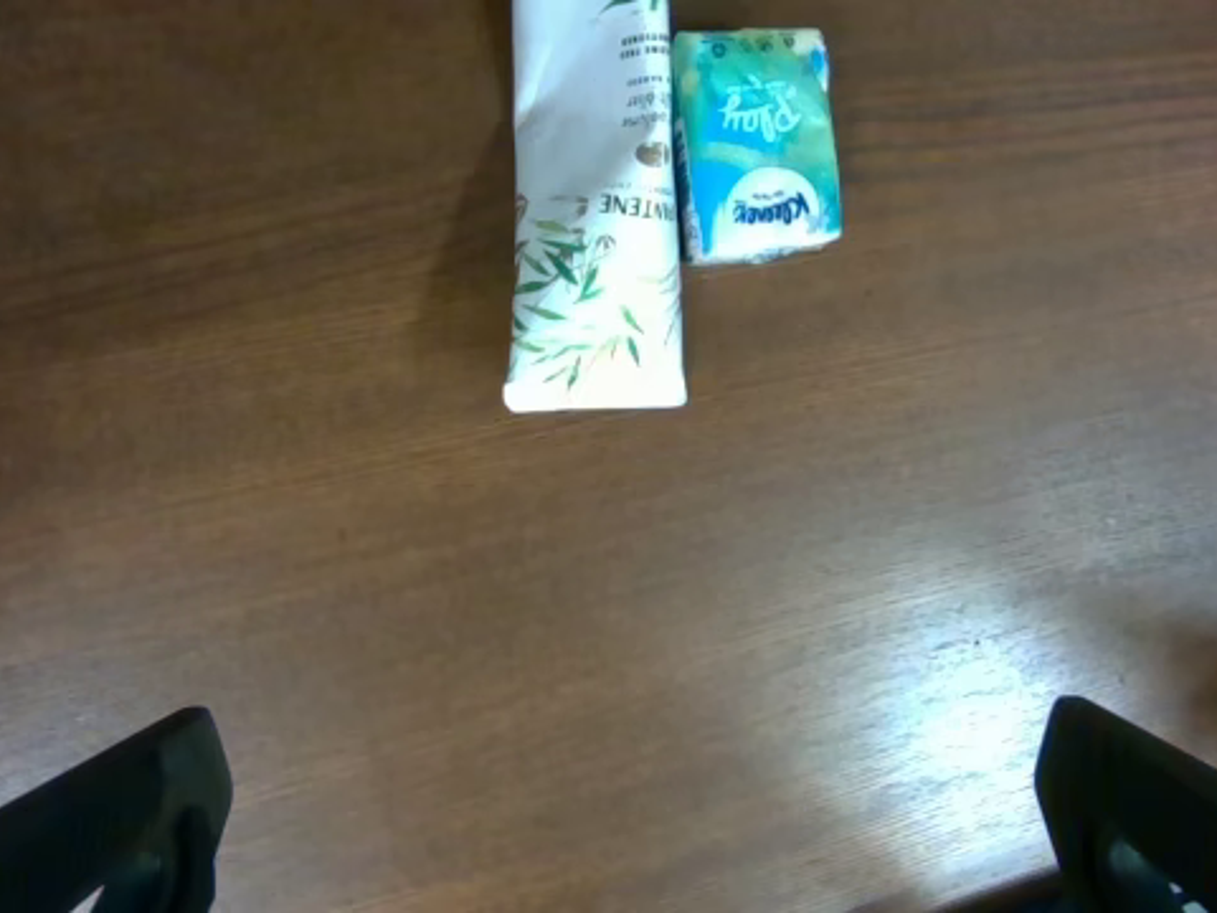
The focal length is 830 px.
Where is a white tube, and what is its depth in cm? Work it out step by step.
Location: (594, 244)
Edge pixels: (518, 206), (675, 206)
Size in pixels = 675 - 518 = 157 px
True size: about 5.3 cm
Distance from the camera = focal length * true size / size in pixels = 830 * 5.3 / 157 = 28.0 cm
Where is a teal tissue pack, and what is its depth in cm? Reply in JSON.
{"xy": [756, 166], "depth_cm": 28.2}
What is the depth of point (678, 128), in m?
0.281
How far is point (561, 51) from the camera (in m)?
0.269
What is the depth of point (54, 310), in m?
0.266
